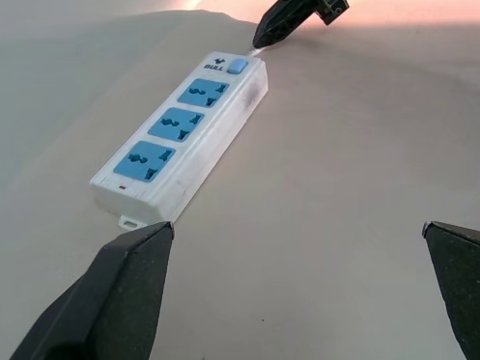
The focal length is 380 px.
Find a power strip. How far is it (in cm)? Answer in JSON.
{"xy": [151, 179], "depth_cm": 25.2}
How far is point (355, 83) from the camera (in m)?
0.345
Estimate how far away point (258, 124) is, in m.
0.324
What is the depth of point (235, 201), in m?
0.274
